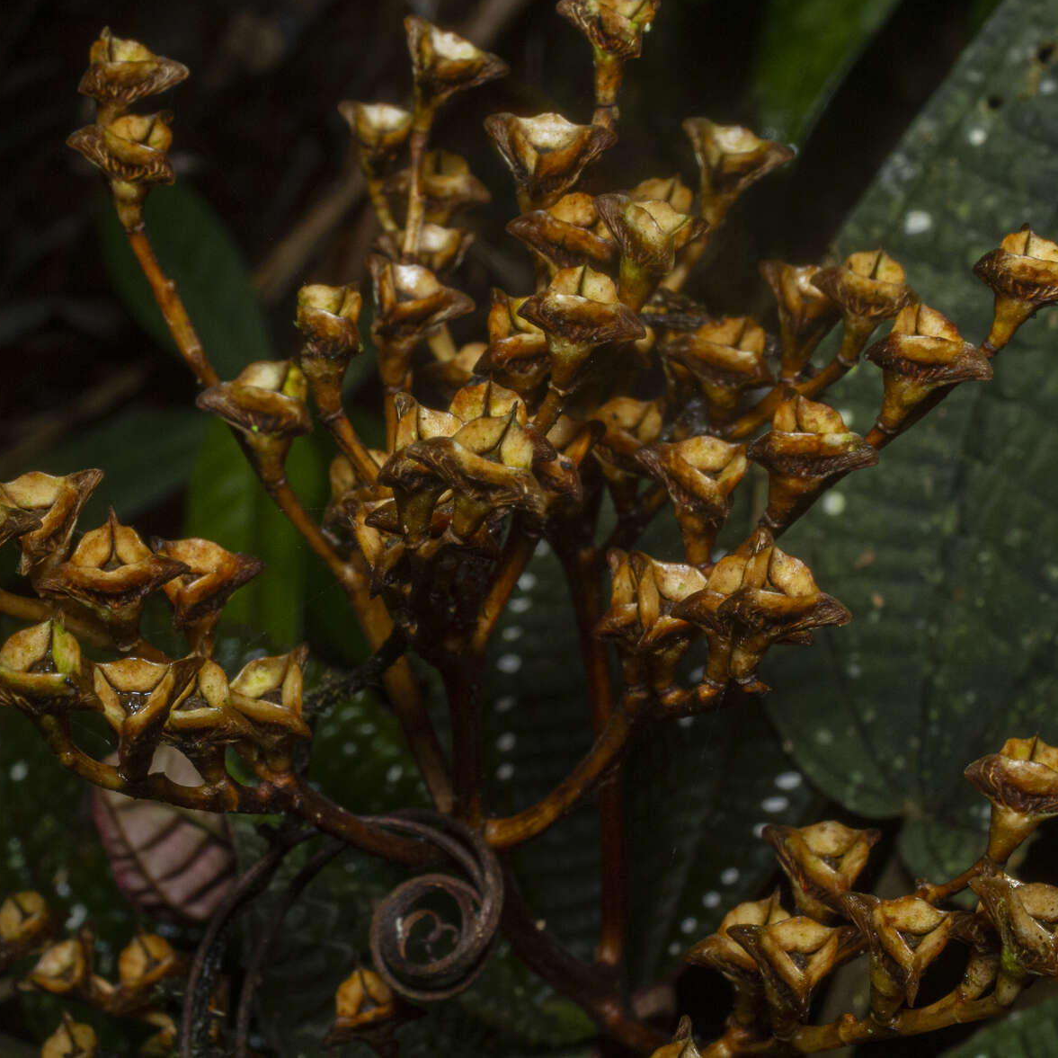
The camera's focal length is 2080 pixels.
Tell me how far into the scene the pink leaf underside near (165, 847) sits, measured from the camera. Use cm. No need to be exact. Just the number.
15
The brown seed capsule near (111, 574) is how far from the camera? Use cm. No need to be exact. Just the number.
12
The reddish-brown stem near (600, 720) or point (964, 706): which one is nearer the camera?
reddish-brown stem near (600, 720)
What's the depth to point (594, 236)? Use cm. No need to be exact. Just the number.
12
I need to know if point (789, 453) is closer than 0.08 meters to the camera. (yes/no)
No.
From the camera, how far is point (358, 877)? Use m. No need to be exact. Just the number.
0.16
